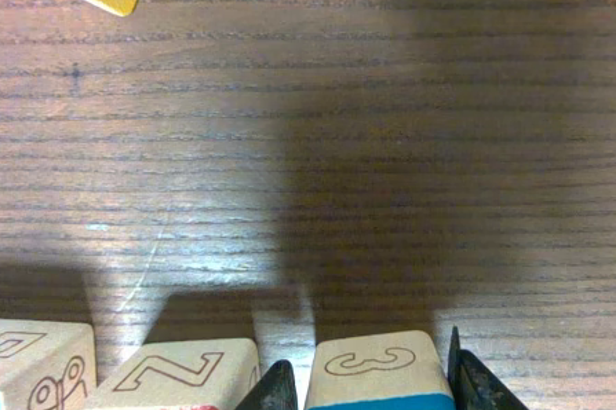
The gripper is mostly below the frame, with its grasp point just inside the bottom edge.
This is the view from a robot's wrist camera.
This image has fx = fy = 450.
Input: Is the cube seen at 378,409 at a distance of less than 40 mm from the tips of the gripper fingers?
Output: yes
